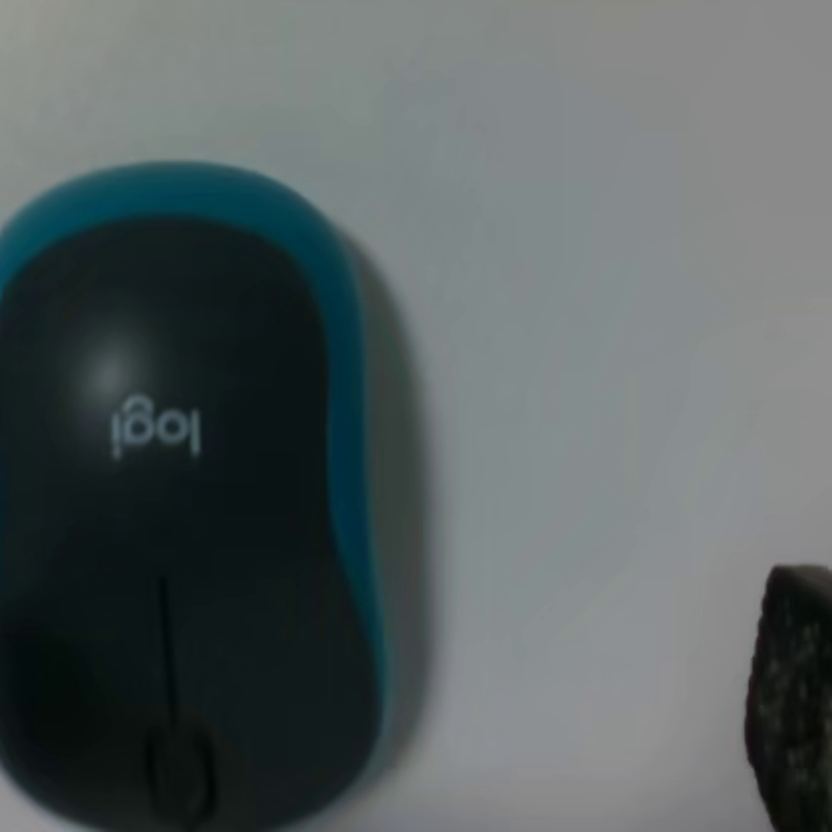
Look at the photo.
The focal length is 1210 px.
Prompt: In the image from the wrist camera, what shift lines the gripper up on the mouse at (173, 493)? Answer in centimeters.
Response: left: 1.2; up: 0.5

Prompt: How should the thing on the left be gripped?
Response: Close the gripper gently across its narrower sides, keeping off the buttons and scroll wheel at the bottom end.

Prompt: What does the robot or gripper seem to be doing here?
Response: It seems to be hovering over a pale surface, perhaps getting ready to pick something up.

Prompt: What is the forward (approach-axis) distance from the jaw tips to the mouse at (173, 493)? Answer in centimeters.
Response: 2.5

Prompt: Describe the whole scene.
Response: A black computer mouse with a blue-green edge lies on a plain, pale grey surface, and its logo appears upside down. A dark, rough-looking shape, possibly part of the gripper, pokes in at the lower right. The rest of the surface in view is empty, and the picture is a little blurry and dim.

